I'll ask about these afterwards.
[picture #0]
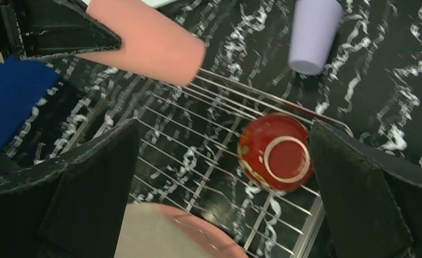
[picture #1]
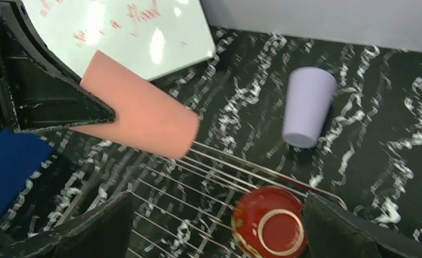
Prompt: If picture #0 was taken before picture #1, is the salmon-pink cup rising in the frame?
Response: No

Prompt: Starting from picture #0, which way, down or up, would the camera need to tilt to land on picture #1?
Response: Up

